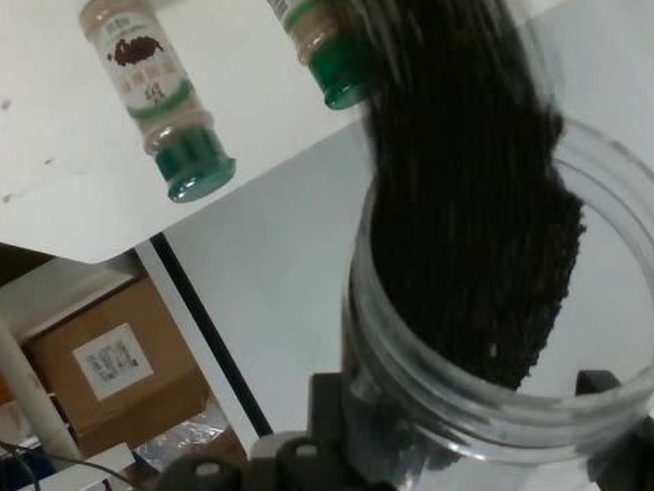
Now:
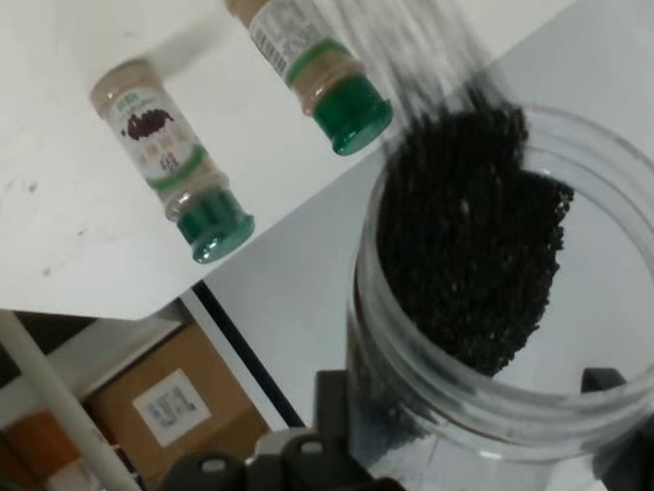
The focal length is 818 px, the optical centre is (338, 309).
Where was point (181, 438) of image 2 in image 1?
[119, 393]
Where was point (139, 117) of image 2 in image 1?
[127, 42]
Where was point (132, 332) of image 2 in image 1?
[80, 280]
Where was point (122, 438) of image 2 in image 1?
[59, 387]
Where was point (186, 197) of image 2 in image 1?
[168, 131]
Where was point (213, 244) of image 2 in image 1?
[191, 183]
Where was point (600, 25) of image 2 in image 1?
[587, 29]
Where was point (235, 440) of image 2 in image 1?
[176, 399]
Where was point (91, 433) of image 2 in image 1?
[28, 378]
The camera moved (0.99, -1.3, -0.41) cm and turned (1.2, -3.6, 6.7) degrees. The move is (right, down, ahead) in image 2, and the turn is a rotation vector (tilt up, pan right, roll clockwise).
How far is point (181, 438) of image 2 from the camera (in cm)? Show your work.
In image 1: (119, 393)
Lens distortion: small
Corrected for the turn = (119, 393) rotated by (-1.2, 3.6, -6.7) degrees = (185, 431)
Parallax in y = 431 - 438 = -7 px, too small to triangulate
Depth ≈ 140.6 cm
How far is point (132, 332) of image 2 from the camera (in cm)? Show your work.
In image 1: (80, 280)
Lens distortion: small
Corrected for the turn = (80, 280) rotated by (-1.2, 3.6, -6.7) degrees = (135, 324)
Parallax in y = 324 - 332 = -8 px, too small to triangulate
Depth ≈ 122.3 cm
